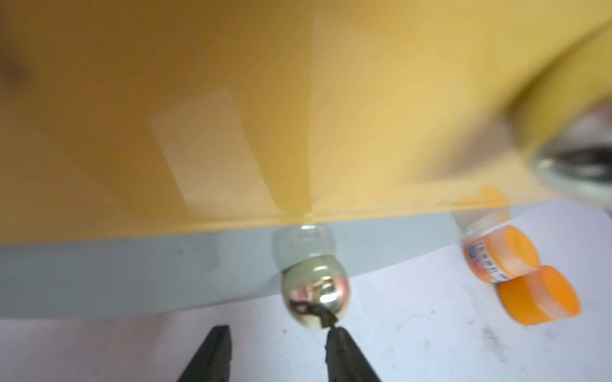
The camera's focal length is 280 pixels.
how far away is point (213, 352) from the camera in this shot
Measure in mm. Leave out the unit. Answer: 83
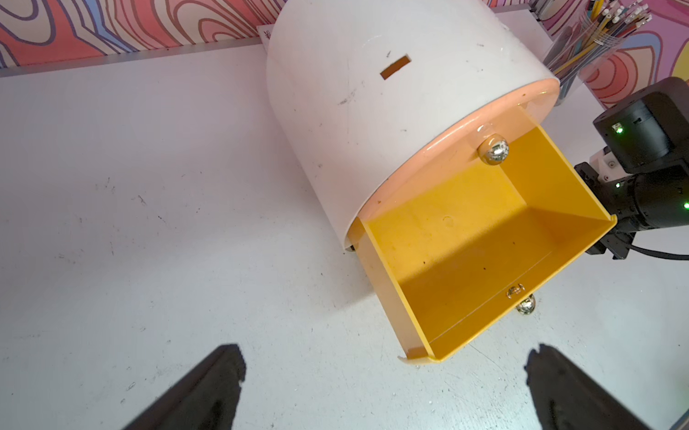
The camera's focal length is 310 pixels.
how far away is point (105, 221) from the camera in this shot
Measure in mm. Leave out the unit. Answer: 388
